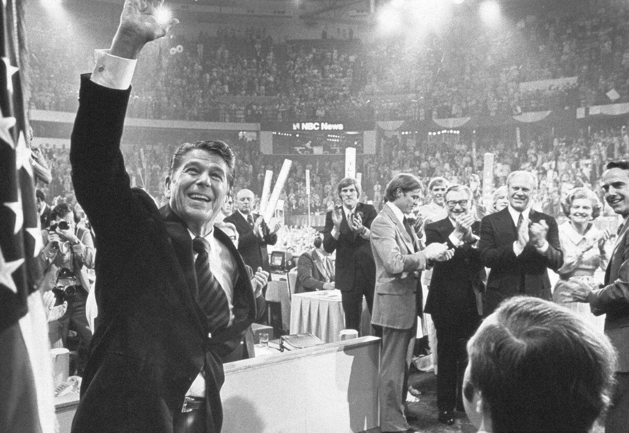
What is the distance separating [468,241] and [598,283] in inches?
35.5

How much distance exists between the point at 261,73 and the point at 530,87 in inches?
317

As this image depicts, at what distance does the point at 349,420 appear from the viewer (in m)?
3.23

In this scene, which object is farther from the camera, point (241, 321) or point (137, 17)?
point (241, 321)

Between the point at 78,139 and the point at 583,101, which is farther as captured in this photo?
the point at 583,101

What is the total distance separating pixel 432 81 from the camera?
17.6 meters

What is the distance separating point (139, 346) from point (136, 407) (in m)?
0.12

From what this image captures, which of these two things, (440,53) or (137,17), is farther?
(440,53)

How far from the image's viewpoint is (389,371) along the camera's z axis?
10.9 ft

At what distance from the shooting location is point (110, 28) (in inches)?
675

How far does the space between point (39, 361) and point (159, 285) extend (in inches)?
22.9

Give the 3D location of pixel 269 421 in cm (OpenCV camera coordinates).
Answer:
(-21, 96, 270)

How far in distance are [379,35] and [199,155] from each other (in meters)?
18.7

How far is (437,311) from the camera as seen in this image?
3582mm

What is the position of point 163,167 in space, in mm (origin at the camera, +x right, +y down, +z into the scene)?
(-4237, -1371, 16234)

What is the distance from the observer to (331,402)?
3076 mm

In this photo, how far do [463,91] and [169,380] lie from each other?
16893 millimetres

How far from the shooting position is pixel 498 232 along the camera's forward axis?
357 cm

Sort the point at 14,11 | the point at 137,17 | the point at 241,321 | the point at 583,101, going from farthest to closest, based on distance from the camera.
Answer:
the point at 583,101 > the point at 241,321 > the point at 137,17 > the point at 14,11

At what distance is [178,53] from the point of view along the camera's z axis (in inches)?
703

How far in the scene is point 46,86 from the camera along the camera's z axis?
49.5 feet

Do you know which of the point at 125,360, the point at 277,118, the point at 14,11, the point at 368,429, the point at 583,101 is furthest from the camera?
the point at 277,118

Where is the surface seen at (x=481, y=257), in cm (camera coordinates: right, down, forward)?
(102, 25, 352)
